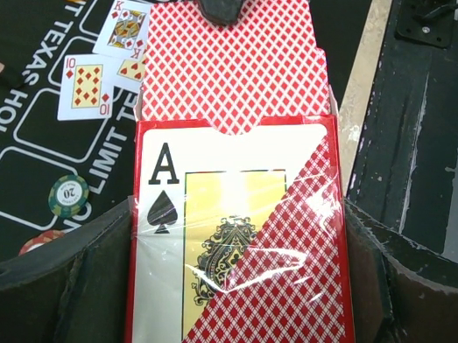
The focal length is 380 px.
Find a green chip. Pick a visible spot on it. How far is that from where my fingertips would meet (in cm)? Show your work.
Where the fingertips would meet: pixel (241, 198), depth: about 14.8 cm
Green chip: pixel (68, 193), depth: about 39.4 cm
Ahead = object depth - fingertip depth = 39.4 - 14.8 = 24.6 cm
Right of the fingertips: about -19.5 cm
Down from the fingertips: about 3.6 cm
Total distance = sqrt(ahead^2 + right^2 + down^2) = sqrt(24.6^2 + (-19.5)^2 + 3.6^2) = 31.6 cm
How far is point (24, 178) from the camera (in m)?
0.411
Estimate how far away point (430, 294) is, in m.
0.064
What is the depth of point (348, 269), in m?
0.110
